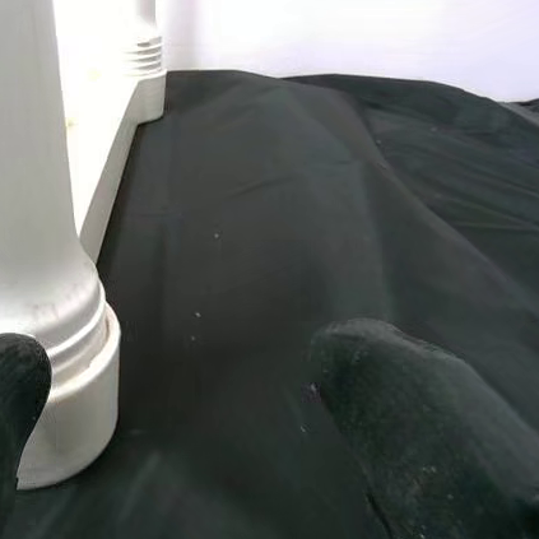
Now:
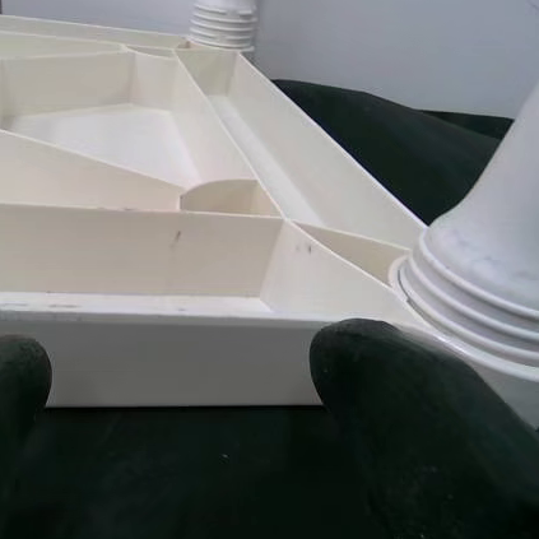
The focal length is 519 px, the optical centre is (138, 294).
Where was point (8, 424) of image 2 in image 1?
on the gripper
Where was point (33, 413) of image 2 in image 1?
on the gripper
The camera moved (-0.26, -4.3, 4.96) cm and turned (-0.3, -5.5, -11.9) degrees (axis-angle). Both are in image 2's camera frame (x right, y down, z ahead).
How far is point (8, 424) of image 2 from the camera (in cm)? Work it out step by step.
Match in image 1: it moves with the camera, so can't triangulate
Estimated depth ~ 7.6 cm
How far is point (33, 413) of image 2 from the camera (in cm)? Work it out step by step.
Match in image 1: it moves with the camera, so can't triangulate
Estimated depth ~ 9.5 cm
